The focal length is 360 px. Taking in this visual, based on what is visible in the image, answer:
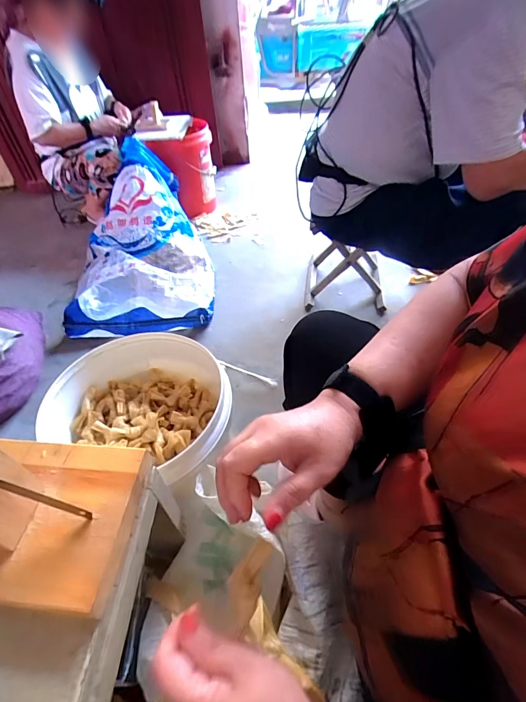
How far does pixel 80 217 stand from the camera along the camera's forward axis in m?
1.784

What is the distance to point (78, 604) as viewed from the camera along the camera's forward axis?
0.918 feet

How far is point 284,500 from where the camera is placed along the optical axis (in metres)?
0.265

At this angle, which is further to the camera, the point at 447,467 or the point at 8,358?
the point at 8,358

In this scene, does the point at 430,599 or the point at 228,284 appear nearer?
the point at 430,599

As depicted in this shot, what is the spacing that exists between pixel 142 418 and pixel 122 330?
0.636m

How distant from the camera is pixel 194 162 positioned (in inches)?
61.82

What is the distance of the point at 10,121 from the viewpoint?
6.143ft

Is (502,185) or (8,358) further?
(8,358)

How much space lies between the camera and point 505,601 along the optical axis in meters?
0.173

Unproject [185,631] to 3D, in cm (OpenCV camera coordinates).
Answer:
(-5.3, 19.3, 25.0)

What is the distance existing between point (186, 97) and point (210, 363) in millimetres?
1830

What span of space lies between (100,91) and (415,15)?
5.032ft

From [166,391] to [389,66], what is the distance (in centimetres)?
79.3

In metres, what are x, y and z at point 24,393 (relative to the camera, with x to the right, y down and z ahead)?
(-0.648, 0.115, 0.985)

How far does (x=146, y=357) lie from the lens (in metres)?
0.724

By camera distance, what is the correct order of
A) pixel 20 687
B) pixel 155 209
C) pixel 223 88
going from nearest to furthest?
pixel 20 687 < pixel 155 209 < pixel 223 88

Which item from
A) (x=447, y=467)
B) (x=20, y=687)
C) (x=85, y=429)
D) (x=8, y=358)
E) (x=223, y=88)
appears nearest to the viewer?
(x=447, y=467)

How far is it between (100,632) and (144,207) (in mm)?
1359

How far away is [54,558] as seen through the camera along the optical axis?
12.00 inches

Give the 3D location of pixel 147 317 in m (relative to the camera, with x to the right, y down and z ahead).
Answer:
(-0.374, -0.109, 1.172)

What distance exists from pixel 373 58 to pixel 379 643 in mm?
950

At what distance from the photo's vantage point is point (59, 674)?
274mm
